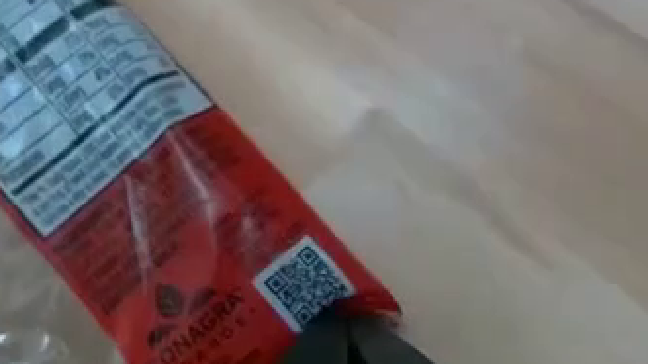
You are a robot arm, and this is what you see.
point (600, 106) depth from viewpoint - 107 millimetres.
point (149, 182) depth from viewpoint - 108 millimetres.
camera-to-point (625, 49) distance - 107 millimetres.
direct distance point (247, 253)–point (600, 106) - 62 millimetres.
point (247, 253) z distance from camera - 105 millimetres.
